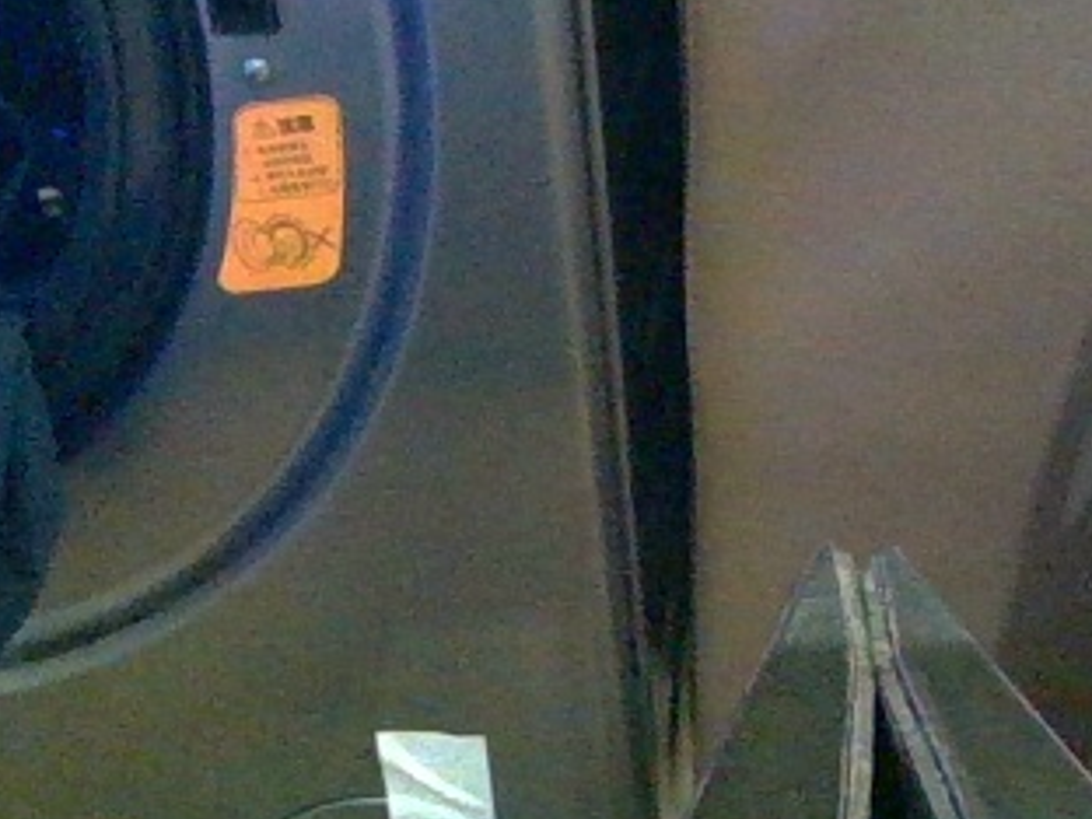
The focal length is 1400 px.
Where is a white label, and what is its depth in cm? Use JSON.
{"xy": [435, 771], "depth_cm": 51.4}
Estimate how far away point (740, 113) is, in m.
0.401
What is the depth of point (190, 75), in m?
0.381
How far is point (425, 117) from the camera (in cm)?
38.1
